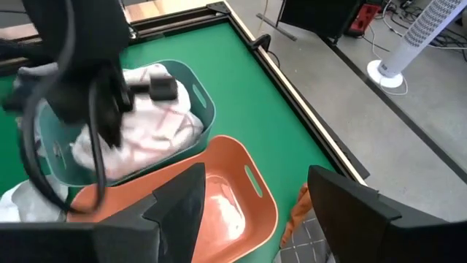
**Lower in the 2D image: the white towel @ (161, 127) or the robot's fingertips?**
the robot's fingertips

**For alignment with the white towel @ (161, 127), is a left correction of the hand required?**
yes

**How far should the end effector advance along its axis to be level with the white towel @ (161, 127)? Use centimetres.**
30 centimetres

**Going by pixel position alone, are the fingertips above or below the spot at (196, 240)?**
above

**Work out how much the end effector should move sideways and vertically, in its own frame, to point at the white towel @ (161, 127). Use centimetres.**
15 centimetres left, 8 centimetres down

